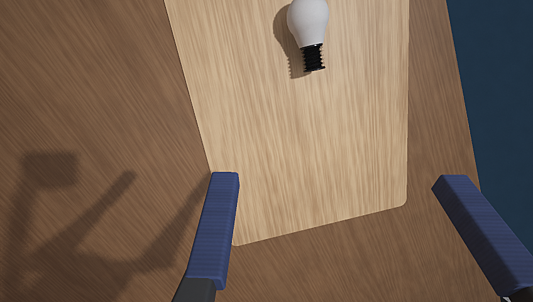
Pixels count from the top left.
**Question:** Can you tell me the distance from the gripper's fingers to the bulb, in inches? Answer in JSON.
**Answer:** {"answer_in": 7.8}

**Question:** Exercise: find the lateral displacement from the fingertips to the surface at 454,165. (Unit: inches) Answer in JSON. Count right as positive.
**Answer:** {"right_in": 10.0}

**Question:** What is the forward (approach-axis) distance from the jaw tips to the surface at 454,165, in inches? Answer in JSON.
**Answer:** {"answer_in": 7.9}

**Question:** Is 20 in more than the distance from the fingertips to the surface at 301,137? Answer in JSON.
**Answer:** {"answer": true}

